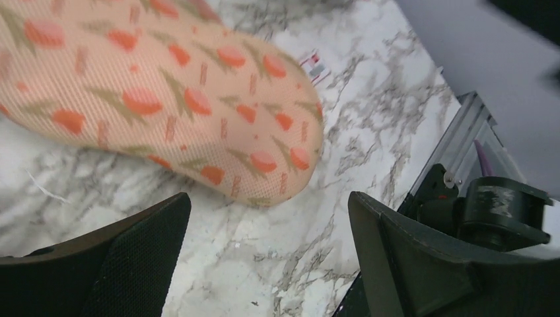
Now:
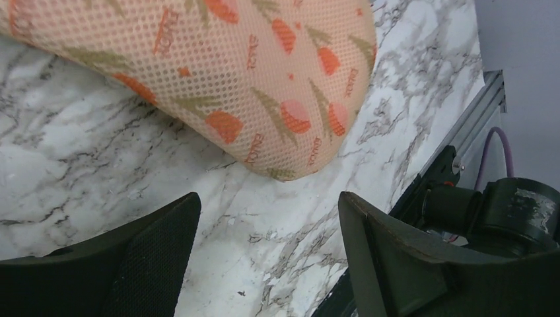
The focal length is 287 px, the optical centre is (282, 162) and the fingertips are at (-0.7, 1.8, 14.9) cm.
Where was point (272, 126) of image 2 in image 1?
[246, 170]
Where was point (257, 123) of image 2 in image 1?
[234, 169]
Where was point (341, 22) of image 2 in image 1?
[287, 95]
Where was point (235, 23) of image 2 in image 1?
[210, 114]
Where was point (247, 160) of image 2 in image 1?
[232, 194]
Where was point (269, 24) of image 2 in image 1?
[234, 109]
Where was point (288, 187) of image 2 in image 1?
[280, 215]
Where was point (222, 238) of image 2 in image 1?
[232, 258]
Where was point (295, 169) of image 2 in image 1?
[270, 197]
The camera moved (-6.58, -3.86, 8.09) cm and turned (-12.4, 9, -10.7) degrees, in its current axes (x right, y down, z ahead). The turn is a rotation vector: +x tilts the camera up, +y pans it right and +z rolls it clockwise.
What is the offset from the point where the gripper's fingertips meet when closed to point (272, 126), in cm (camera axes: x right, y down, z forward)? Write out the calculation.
In image 1: (246, 170)
Lens distortion: small
With the camera's turn undone = (246, 170) rotated by (12.4, -9, 10.7) degrees = (203, 95)
Shift in x = 203 − 272 = -69 px
Pixels from centre = 203 − 282 = -79 px
Depth = (focal length × move right − pixels from centre × move ahead) / shift = (287 × (-6.58) − (-79) × 8.09) / (-69) = (-1888.46 − (-639.11)) / (-69) = -1249.35 / (-69) = 18.1 cm
Right of the camera = (x − centre x) × depth / focal length = (272 − 282) × 18.1 / 287 = -0.6 cm
Down from the camera = (y − centre y) × depth / focal length = (126 − 162) × 18.1 / 287 = -2.3 cm
From the fingertips = (right, down, depth) − fingertips = (-0.6, -2.3, 18.1) − (-0.7, 1.8, 14.9) = (0.1, -4.1, 3.2) cm
Between the fingers? no
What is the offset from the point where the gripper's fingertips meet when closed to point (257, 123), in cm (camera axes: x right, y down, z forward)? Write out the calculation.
In image 1: (234, 169)
Lens distortion: small
With the camera's turn undone = (234, 169) rotated by (12.4, -9, 10.7) degrees = (190, 91)
Shift in x = 190 − 257 = -67 px
Pixels from centre = 190 − 282 = -92 px
Depth = (focal length × move right − pixels from centre × move ahead) / shift = (287 × (-6.58) − (-92) × 8.09) / (-67) = (-1888.46 − (-744.28)) / (-67) = -1144.18 / (-67) = 17.1 cm
Right of the camera = (x − centre x) × depth / focal length = (257 − 282) × 17.1 / 287 = -1.5 cm
Down from the camera = (y − centre y) × depth / focal length = (123 − 162) × 17.1 / 287 = -2.3 cm
From the fingertips = (right, down, depth) − fingertips = (-1.5, -2.3, 17.1) − (-0.7, 1.8, 14.9) = (-0.8, -4.1, 2.2) cm
Between the fingers? no
